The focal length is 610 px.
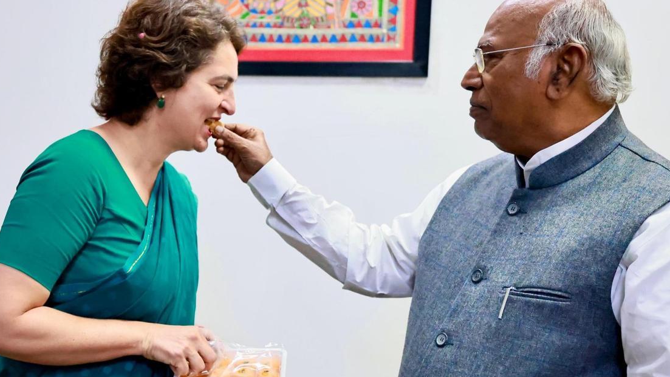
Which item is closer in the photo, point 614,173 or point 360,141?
point 614,173

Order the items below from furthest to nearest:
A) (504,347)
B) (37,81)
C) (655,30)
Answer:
(37,81), (655,30), (504,347)

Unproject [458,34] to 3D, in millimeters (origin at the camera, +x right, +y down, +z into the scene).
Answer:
(377, -469, 1845)

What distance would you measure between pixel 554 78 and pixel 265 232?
45.5 inches

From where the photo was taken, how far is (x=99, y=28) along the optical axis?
80.5 inches

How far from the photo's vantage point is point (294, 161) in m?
1.97

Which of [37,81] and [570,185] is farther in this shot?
[37,81]

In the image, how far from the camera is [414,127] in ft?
6.22

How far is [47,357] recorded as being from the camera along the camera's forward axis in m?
1.05

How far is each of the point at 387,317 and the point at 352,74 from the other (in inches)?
30.9

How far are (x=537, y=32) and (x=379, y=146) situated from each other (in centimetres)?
86

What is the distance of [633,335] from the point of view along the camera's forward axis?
36.8 inches

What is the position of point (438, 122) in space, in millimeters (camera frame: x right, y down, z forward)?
(321, -204, 1885)

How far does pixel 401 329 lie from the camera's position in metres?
1.95

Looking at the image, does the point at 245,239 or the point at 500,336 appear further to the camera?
the point at 245,239

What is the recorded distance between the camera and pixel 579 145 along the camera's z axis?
1.10 meters

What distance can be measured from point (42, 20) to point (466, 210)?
1.61 m

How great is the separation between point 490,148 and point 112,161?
1162 millimetres

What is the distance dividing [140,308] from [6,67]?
138 centimetres

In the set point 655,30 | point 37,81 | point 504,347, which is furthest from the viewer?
point 37,81

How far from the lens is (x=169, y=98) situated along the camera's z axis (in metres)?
1.24

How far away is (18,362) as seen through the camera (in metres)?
1.11

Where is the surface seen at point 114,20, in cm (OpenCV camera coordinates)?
(-74, -56, 204)
